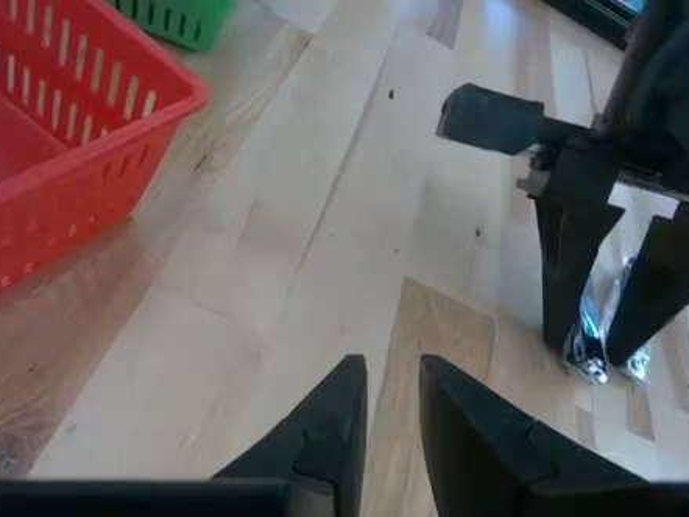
Ignoring the half of the frame that the part of the green basket at (186, 28) is in, which half remains to look at, right or left? Answer: Right.
Scanning sideways across the image, starting from which edge, right or left, would the green basket at (186, 28) turn up later? Answer: Right.
